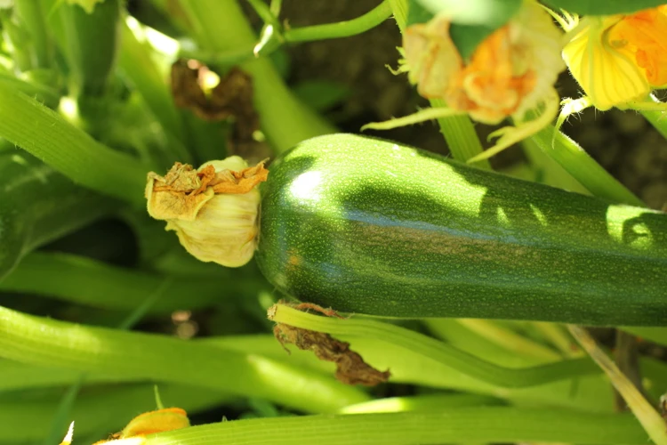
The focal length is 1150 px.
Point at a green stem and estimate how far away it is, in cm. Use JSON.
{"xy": [434, 350], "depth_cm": 43.0}
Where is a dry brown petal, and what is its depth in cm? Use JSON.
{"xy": [196, 188], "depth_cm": 40.8}
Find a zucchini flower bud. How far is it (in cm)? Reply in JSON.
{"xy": [211, 207], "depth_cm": 41.3}
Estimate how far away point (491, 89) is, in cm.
33.3
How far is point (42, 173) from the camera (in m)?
0.468
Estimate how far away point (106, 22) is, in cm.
48.1
